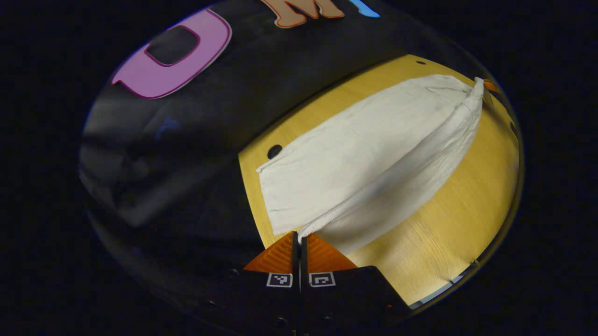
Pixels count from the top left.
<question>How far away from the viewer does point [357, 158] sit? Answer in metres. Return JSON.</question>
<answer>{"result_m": 0.258}</answer>
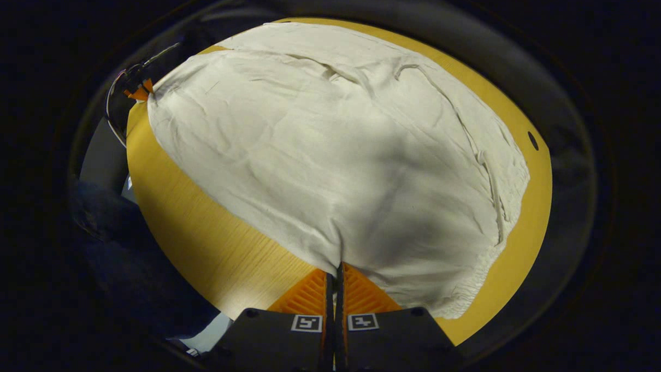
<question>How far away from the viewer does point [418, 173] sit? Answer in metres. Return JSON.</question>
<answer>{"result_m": 0.153}</answer>
